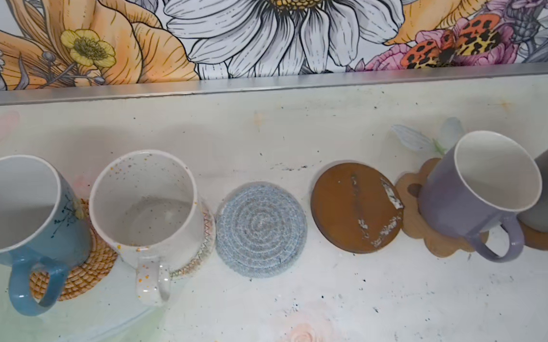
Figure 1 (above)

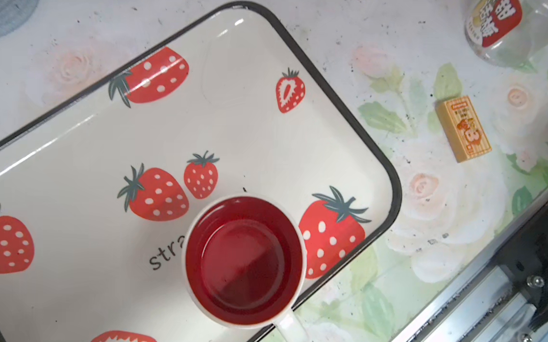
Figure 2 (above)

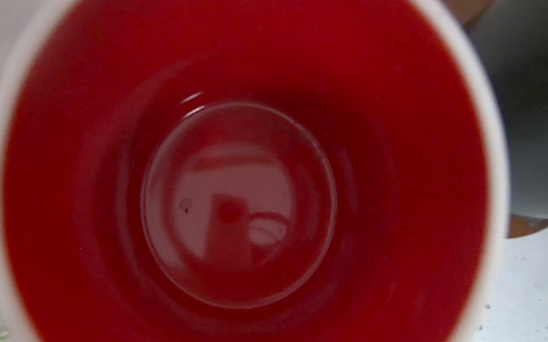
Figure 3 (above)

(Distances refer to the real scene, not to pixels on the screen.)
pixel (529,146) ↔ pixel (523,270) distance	0.086 m.
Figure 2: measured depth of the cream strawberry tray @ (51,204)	0.285 m.
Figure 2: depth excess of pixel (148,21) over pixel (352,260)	0.050 m.
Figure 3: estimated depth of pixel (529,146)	0.098 m.
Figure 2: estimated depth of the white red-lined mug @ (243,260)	0.281 m.
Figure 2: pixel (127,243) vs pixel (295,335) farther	Pixel (127,243).
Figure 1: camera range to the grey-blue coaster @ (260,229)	0.369 m.
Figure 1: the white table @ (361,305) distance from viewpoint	0.343 m.
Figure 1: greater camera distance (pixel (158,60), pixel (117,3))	Pixel (158,60).
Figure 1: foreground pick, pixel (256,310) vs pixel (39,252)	Pixel (39,252).
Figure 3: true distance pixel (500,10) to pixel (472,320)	0.099 m.
